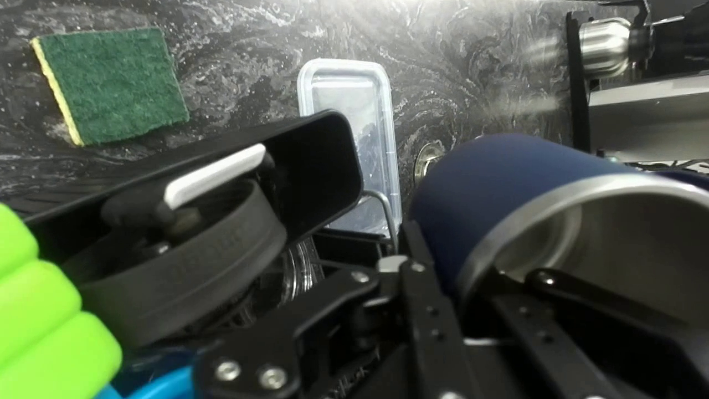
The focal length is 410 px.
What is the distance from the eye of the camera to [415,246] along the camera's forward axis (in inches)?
5.72

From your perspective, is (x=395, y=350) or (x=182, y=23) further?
(x=182, y=23)

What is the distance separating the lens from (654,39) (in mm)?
1168

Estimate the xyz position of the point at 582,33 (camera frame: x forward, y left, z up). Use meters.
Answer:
(1.225, -0.687, 0.505)

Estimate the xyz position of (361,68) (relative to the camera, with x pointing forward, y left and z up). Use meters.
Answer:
(0.487, -0.009, 0.159)

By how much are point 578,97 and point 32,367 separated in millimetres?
1436

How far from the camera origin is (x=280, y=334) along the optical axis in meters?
0.10

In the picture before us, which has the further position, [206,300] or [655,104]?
[655,104]

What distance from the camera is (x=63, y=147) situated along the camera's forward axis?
0.911 ft

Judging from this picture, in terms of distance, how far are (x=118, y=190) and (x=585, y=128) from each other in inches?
55.07

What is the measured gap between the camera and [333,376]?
11.0 centimetres

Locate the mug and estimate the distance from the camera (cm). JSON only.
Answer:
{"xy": [488, 182], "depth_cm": 13.4}

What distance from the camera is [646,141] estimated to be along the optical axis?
1.23 m

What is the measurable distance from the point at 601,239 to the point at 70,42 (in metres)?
0.33

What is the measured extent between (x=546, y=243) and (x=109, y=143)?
29.6 cm

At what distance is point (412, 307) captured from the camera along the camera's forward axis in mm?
99

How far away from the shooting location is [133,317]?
115 millimetres

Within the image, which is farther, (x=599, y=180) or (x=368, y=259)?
(x=368, y=259)
